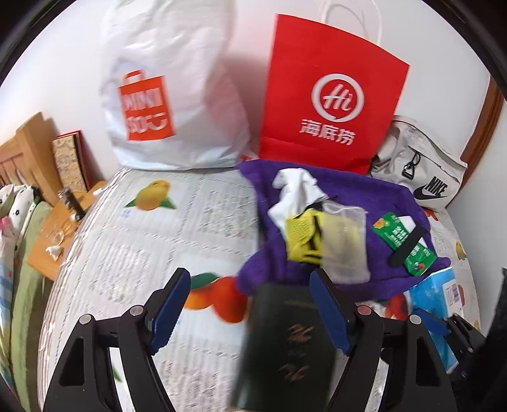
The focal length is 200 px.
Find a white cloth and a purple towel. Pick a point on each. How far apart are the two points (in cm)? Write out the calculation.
White cloth: at (300, 192), depth: about 24.5 cm
Purple towel: at (379, 198), depth: about 33.2 cm
Offset across the image: about 19.8 cm
Depth offset = 33.2 - 24.5 = 8.7 cm
Straight-line distance = sqrt(offset across the image^2 + depth offset^2) = sqrt(19.8^2 + 8.7^2) = 21.6 cm
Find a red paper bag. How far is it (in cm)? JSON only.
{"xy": [333, 92], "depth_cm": 23.3}
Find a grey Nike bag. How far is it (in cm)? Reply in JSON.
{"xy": [409, 159], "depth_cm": 29.7}
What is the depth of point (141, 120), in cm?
20.9
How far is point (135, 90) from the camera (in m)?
0.174
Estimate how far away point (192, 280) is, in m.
0.209
